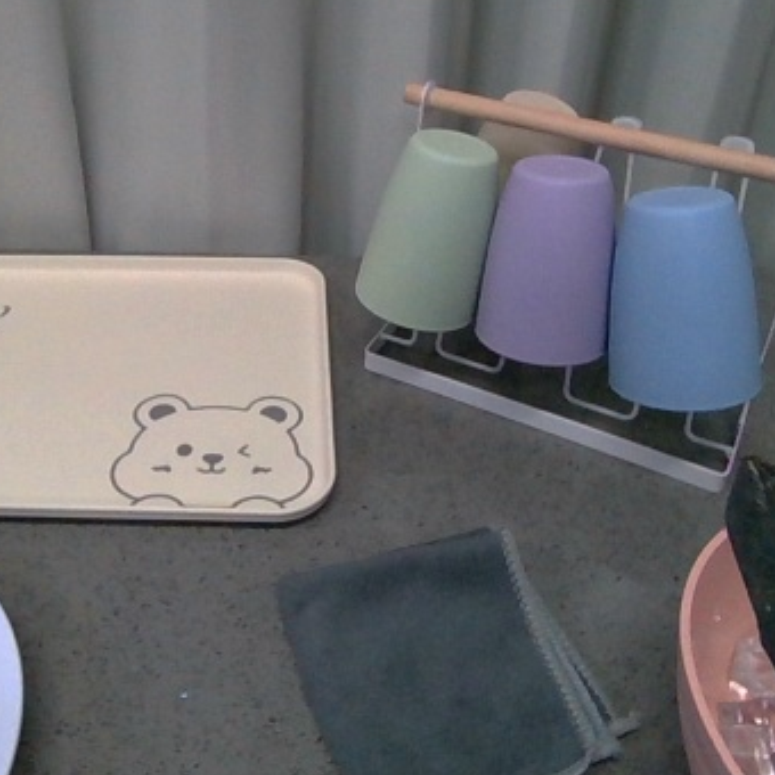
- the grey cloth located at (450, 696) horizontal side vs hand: Right.
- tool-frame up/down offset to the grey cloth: Down by 28.5 centimeters.
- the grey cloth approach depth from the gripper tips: 17.2 centimeters.
